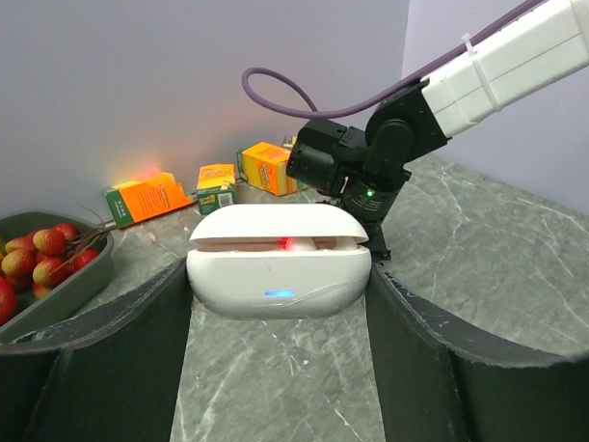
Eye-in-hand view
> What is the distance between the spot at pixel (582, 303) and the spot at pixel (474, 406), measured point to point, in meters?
0.576
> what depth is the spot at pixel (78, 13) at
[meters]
0.580
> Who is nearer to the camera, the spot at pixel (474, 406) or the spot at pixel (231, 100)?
spot at pixel (474, 406)
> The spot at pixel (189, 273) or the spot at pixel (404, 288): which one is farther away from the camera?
spot at pixel (189, 273)
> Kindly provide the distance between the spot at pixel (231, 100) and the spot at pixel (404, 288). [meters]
0.734
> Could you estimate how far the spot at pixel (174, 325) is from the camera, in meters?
0.119
